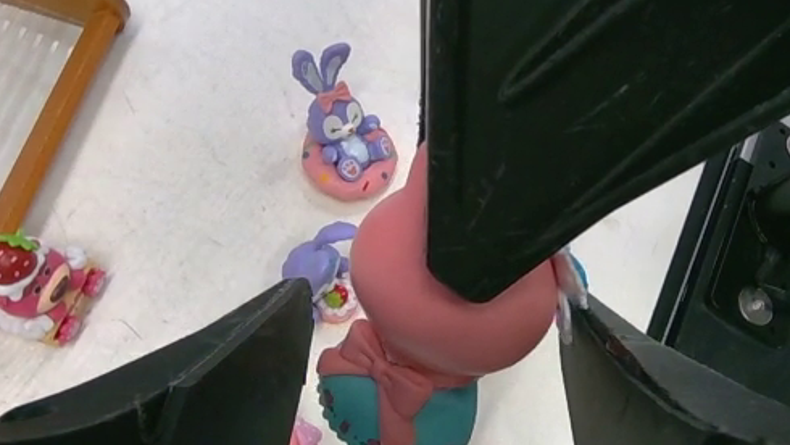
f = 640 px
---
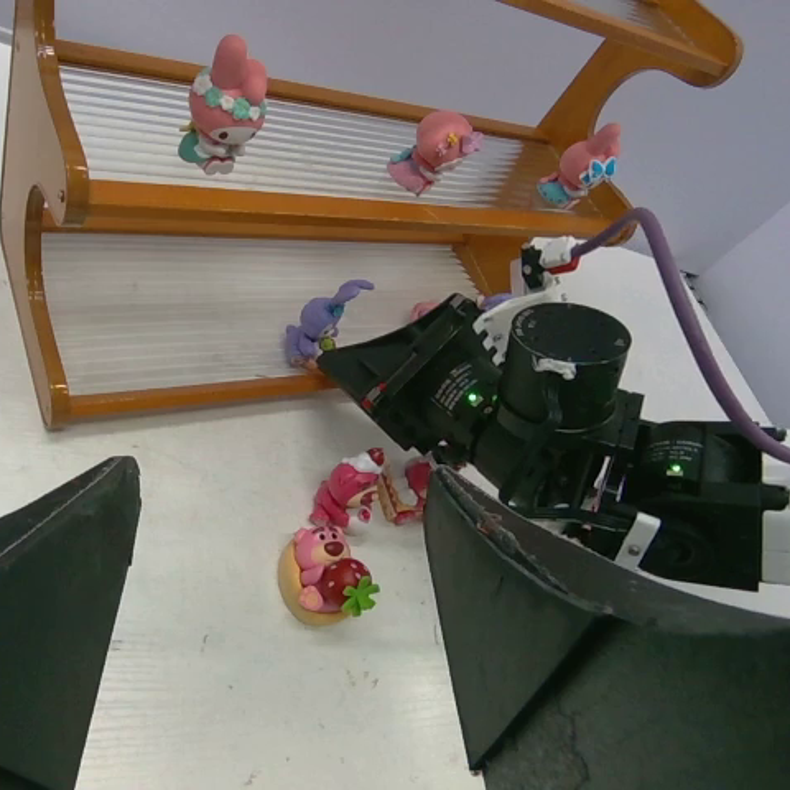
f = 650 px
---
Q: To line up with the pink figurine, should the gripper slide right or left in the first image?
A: left
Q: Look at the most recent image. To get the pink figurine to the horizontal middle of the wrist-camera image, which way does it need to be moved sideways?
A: right
